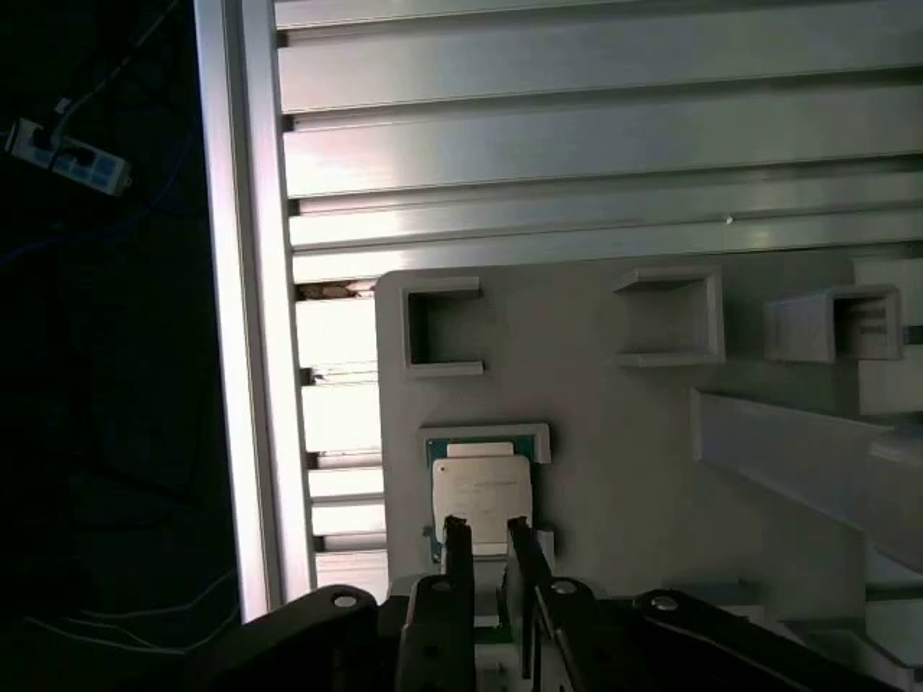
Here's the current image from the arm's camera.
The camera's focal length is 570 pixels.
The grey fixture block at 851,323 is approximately 0.029 m in width.
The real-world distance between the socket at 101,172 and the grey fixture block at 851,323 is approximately 1.269 m.
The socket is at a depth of 1.102 m.
